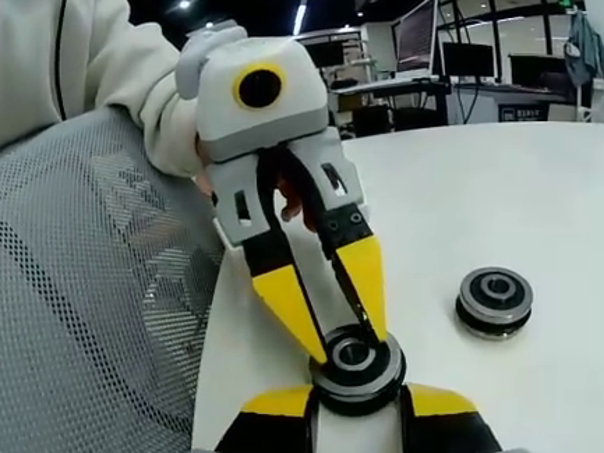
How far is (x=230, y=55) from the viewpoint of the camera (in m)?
0.139

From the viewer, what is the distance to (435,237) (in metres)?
0.217

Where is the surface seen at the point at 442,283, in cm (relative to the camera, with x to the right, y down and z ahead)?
(8.9, 3.6, 16.9)

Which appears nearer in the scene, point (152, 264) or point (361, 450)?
point (361, 450)

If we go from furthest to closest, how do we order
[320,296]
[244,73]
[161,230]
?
[161,230] → [320,296] → [244,73]

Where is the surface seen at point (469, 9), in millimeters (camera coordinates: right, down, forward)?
(2389, -3515, 3133)

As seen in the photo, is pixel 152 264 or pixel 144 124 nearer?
pixel 152 264

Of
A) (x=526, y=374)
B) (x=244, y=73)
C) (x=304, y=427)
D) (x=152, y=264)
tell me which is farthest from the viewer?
(x=152, y=264)

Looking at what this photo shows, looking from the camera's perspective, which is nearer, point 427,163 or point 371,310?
point 371,310

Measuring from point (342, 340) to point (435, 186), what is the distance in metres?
0.242

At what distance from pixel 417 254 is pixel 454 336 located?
0.081 meters

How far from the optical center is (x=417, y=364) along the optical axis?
0.408ft

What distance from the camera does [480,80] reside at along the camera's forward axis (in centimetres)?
218.2

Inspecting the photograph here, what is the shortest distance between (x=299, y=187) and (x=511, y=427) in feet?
0.556

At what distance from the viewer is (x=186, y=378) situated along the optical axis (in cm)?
17.0

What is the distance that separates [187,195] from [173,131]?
8.0cm

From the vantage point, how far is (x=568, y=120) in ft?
4.982

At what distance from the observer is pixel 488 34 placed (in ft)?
9.795

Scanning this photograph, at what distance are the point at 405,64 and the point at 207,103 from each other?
0.874 meters

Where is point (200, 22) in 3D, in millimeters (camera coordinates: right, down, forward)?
(-1794, -3309, 3791)

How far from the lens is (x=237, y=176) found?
0.559ft

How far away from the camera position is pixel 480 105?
170.0 cm

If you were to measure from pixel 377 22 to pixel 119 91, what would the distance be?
6.027m
